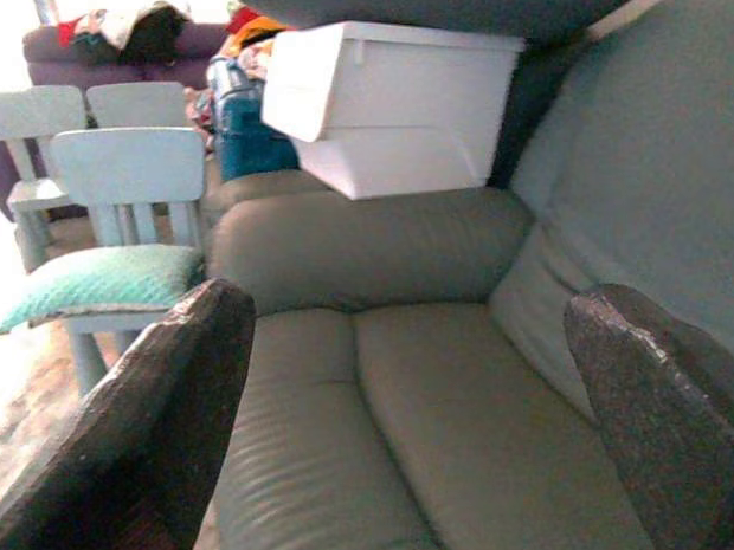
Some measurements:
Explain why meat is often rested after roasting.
Resting lets the juices settle back through the meat, so less runs out when it is carved.
how much behind the point at <678, 168> is the teal pillow near <100, 284>
Tell me briefly.
I'd say 461 millimeters.
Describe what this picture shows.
Between two dark gripper fingers is a green-grey leather-look sofa, with a white plastic bin behind its armrest, pale chairs to the left, and piles of colourful fabric in the background.
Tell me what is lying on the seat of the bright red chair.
The chair isn't red but pale blue-grey, and a teal cushion is lying on its seat.
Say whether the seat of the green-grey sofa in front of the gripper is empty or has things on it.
The sofa's seat is empty.
i need the depth for the point at <352, 466>
Tell me briefly.
Around 523 millimeters.
